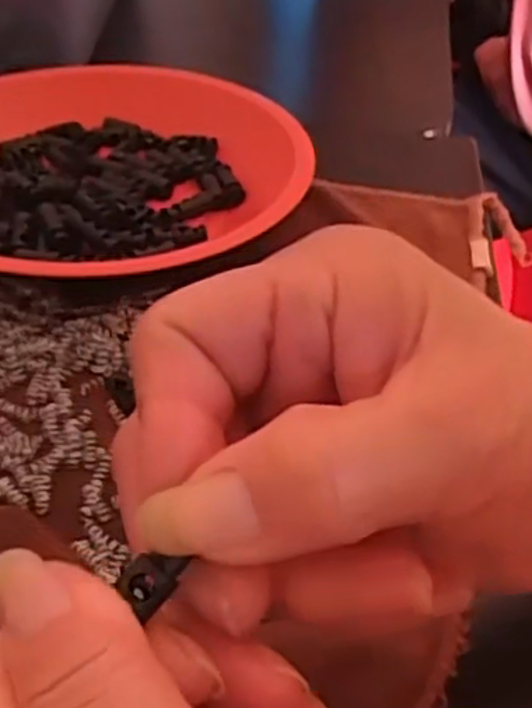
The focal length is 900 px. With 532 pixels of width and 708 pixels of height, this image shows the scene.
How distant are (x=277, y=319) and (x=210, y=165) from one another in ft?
0.879

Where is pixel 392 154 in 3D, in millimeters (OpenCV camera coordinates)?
(128, -202, 935)

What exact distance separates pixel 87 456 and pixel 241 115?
228 millimetres

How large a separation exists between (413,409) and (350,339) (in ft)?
0.069

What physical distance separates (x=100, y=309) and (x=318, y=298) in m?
0.191

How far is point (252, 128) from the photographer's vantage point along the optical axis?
449 mm

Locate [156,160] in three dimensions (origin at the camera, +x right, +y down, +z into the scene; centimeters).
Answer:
(-5.3, -9.2, 43.3)

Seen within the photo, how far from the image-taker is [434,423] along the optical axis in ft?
0.511

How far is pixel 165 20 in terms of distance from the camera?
74.1cm

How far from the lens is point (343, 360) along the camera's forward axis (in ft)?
0.564

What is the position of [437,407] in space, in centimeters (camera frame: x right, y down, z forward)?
(3.0, 1.0, 15.8)

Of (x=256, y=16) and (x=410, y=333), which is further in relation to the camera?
(x=256, y=16)

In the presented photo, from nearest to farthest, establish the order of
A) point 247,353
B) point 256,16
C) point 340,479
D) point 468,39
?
point 340,479 → point 247,353 → point 256,16 → point 468,39

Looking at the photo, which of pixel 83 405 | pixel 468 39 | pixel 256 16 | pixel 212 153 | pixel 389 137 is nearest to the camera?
pixel 83 405

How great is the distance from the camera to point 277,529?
0.504 ft

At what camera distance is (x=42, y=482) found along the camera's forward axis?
28.3 cm

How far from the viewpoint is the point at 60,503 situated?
0.909 ft

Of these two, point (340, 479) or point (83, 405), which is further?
point (83, 405)

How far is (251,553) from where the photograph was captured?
0.156m

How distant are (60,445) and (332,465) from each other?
163 millimetres

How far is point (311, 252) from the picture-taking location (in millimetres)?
182

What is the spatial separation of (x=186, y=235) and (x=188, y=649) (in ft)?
0.821
